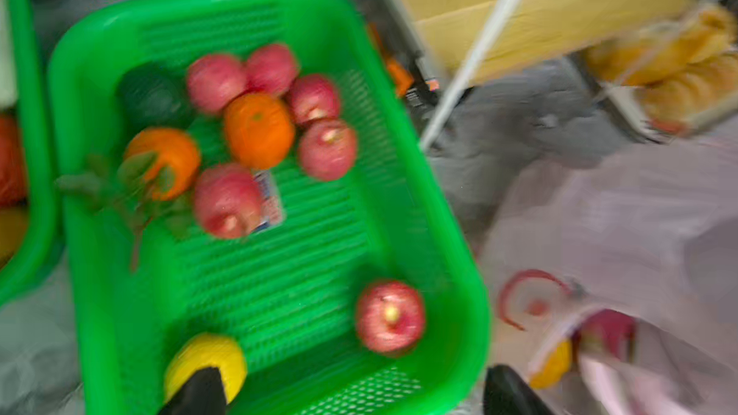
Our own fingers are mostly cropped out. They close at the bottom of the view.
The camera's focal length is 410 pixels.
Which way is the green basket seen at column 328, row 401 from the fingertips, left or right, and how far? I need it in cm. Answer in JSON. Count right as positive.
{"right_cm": -2.0}
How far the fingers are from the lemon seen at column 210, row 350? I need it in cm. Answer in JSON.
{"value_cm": 24.8}
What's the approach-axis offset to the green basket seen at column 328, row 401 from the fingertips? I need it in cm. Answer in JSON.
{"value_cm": 14.7}
